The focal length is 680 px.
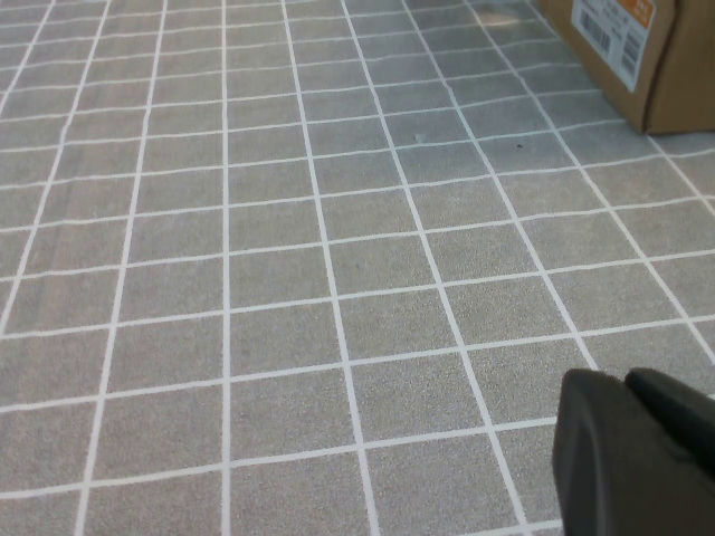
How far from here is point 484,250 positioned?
332 mm

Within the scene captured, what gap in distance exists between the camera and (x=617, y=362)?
0.914 feet

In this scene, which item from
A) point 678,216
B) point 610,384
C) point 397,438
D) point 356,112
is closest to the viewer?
point 610,384

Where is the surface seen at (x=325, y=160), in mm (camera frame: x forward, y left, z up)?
(396, 16, 72)

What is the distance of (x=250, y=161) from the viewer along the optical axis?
0.40m

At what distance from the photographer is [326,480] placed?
0.808ft

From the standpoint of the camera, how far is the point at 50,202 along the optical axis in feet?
1.24

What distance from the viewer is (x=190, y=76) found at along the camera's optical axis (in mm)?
477

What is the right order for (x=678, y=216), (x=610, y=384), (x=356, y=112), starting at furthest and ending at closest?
(x=356, y=112)
(x=678, y=216)
(x=610, y=384)

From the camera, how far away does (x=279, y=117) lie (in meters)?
0.43

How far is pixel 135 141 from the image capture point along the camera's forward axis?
41.9cm

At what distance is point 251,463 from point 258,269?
0.352ft

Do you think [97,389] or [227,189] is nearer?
[97,389]

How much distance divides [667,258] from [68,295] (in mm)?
283

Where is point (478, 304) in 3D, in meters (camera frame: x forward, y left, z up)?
(0.306, -0.056, -0.009)

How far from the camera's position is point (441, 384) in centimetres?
27.4

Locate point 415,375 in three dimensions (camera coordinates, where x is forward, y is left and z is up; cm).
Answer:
(27.8, -2.5, -3.8)

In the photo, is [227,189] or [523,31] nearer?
[227,189]

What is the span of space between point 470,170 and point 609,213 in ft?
0.26

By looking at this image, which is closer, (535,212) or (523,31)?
(535,212)

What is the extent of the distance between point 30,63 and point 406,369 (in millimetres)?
393

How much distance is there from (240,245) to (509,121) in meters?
0.19

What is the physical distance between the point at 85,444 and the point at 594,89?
365 mm
